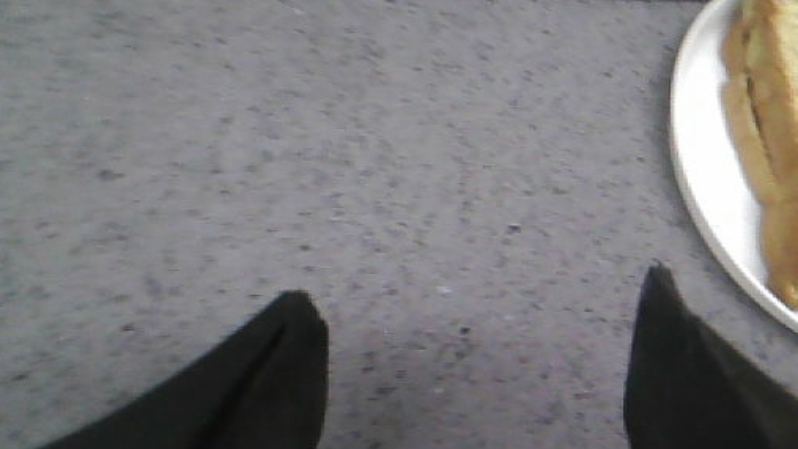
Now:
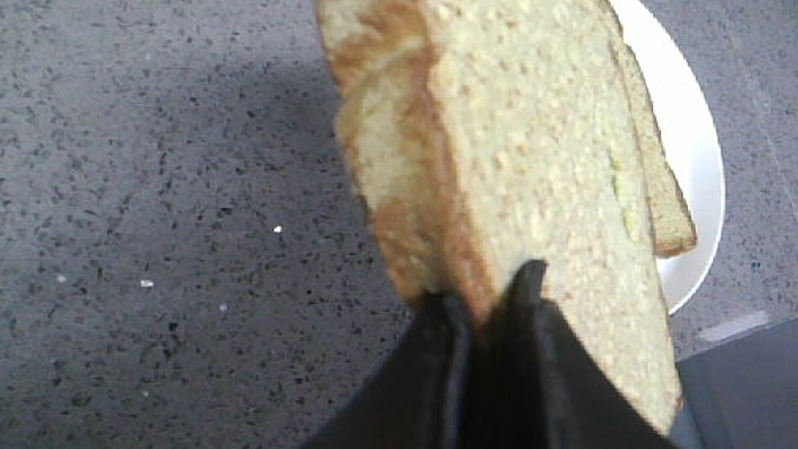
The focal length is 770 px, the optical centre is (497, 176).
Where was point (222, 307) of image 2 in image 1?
[508, 317]
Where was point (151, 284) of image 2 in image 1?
[448, 291]
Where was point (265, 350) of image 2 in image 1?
[546, 362]
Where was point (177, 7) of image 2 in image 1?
[481, 52]
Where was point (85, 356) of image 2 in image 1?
[391, 350]
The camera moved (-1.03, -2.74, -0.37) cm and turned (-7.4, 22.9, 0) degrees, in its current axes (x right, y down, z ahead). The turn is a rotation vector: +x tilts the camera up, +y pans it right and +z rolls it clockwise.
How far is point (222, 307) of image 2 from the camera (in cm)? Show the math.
Same point in image 1: (508, 317)
Lens distortion: small
With the camera's turn undone = (508, 317) rotated by (7.4, -22.9, 0) degrees = (187, 222)
Parallax in y = 222 − 307 = -85 px
Pixels from centre = 222 − 176 = 46 px
Depth = (focal length × move down − pixels from centre × move ahead) ÷ parallax = (770 × (-2.74) − 46 × (-0.37)) ÷ (-85) = (-2109.8 − (-17.02)) ÷ (-85) = -2092.78 ÷ (-85) = 24.6 cm
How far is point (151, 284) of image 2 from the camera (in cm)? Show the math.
Same point in image 1: (448, 291)
Lens distortion: small
With the camera's turn undone = (448, 291) rotated by (7.4, -22.9, 0) degrees = (115, 197)
Parallax in y = 197 − 284 = -87 px
Pixels from centre = 197 − 176 = 21 px
Depth = (focal length × move down − pixels from centre × move ahead) ÷ parallax = (770 × (-2.74) − 21 × (-0.37)) ÷ (-87) = (-2109.8 − (-7.77)) ÷ (-87) = -2102.03 ÷ (-87) = 24.2 cm
